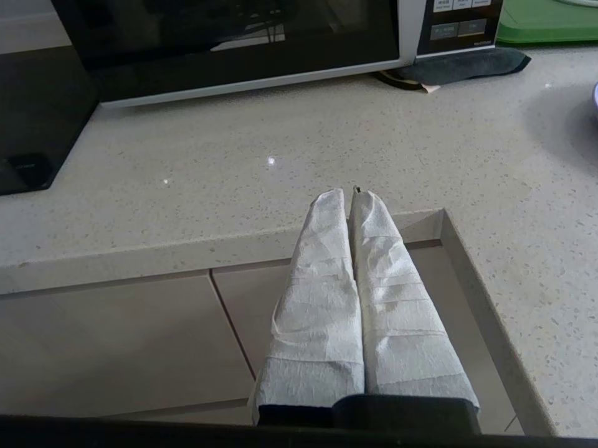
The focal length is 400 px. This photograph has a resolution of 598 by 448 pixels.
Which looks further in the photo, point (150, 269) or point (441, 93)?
point (441, 93)

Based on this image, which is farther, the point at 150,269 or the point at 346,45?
the point at 346,45

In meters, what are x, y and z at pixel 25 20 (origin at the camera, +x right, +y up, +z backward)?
(-0.475, 0.353, -0.700)

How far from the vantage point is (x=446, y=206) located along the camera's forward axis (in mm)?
344

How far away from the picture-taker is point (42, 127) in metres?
0.509

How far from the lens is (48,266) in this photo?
0.339 meters

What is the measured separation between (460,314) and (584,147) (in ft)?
0.673

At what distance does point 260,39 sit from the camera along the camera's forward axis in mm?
447

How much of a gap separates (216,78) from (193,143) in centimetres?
8.4

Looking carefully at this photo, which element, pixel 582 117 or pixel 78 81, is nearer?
pixel 582 117

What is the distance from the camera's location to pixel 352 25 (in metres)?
0.446

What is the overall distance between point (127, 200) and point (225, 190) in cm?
9.9

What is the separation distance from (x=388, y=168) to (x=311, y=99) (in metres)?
0.163

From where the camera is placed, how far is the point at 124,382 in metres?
0.453

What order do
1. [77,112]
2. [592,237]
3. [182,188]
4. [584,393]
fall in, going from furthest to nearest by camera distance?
1. [77,112]
2. [182,188]
3. [592,237]
4. [584,393]

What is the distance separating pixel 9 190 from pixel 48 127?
0.392ft

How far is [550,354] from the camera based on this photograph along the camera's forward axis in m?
0.238

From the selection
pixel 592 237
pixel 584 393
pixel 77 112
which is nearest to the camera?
pixel 584 393

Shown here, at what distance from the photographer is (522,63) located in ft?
1.635

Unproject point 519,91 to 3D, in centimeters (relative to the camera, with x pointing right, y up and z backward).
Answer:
(26.0, 15.6, -46.4)

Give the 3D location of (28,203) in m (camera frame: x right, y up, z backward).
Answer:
(-0.276, 0.021, -0.412)

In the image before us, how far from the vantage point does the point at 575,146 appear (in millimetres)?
382

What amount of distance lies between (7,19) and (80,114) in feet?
1.170
